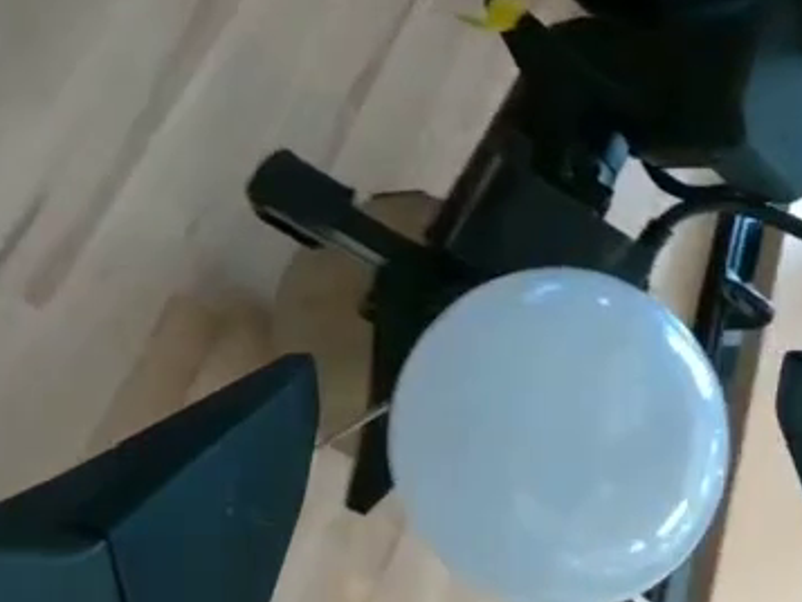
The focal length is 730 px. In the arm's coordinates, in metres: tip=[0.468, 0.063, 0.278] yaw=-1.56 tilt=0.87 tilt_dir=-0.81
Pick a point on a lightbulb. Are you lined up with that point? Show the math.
Lightbulb: pixel (556, 441)
Where the gripper would land if lowered straight down: (86, 386)
Gap right in the image: about 0.019 m
Gap up in the image: about -0.010 m
Image right, in the arm's axes = (cos(yaw), sin(yaw)) = (cos(-1.56), sin(-1.56)) = (0.011, -1.000)
Image up, in the arm's axes = (-sin(yaw), cos(yaw)) = (1.000, 0.011)
Move = gap right * image right + gap up * image up = 0.019 * (0.011, -1.000) + (-0.010) * (1.000, 0.011) = (-0.010, -0.019) m
Goal = tip + move = (0.468, 0.063) + (-0.010, -0.019) = (0.458, 0.044) m
Length of the move = sqrt((-0.010)^2 + (-0.019)^2) = 0.021 m
Lined up (within 0.02 m)? 0.021 >= 0.02, so no
